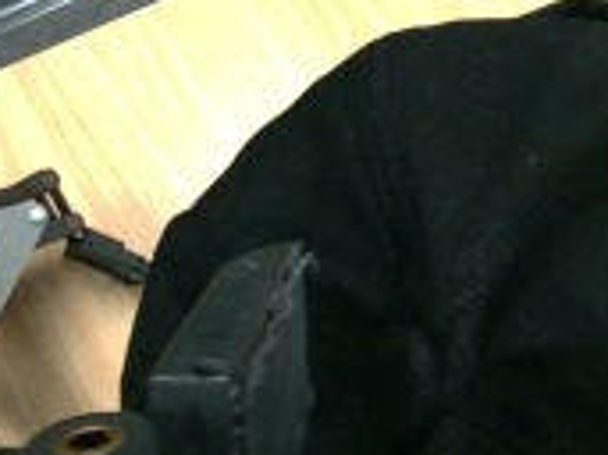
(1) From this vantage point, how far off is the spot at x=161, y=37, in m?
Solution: 0.483
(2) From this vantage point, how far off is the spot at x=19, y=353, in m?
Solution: 0.400
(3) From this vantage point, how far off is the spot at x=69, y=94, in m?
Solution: 0.469
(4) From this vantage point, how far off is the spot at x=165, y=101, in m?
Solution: 0.462
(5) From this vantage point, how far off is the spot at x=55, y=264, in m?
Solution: 0.419
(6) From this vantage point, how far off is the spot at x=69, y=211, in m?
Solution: 0.378
